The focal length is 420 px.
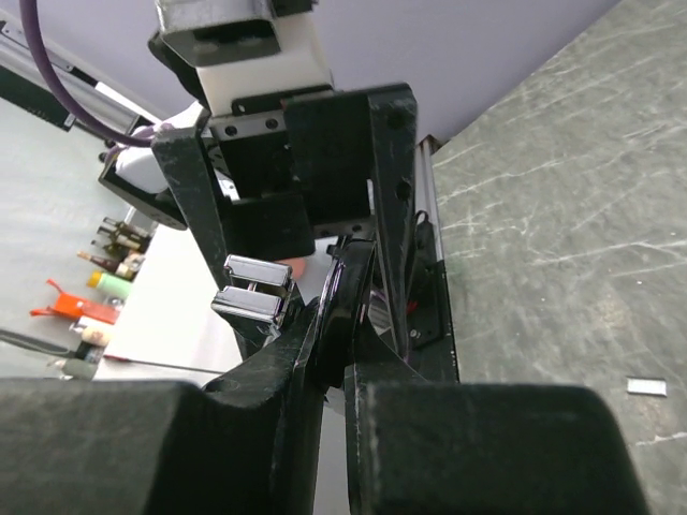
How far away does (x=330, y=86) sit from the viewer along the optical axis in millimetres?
206

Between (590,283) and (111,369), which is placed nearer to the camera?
(590,283)

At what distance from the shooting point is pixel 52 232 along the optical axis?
246.3 centimetres

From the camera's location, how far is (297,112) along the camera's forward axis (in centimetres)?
19.5

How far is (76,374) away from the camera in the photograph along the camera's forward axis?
213.4 centimetres

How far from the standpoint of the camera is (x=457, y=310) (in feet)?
1.72

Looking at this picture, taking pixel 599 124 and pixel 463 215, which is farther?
pixel 463 215

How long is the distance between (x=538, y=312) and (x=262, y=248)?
1.032 feet

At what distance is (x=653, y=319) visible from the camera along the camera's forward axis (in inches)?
13.58

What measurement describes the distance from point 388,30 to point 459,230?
0.31 metres

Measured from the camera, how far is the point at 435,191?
677mm

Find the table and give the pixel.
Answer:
(646, 384)

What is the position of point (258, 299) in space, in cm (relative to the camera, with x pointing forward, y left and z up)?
(11.0, 2.4, -1.2)

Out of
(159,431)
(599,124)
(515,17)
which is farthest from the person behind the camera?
(515,17)

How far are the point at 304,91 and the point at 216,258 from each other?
0.300ft

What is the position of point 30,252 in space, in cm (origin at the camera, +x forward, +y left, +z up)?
(235.8, 181.3, 1.3)

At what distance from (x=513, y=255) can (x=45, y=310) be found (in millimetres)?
2576

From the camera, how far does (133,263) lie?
2.56m

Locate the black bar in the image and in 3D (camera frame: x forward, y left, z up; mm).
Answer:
[341, 311], at (103, 2, -14)
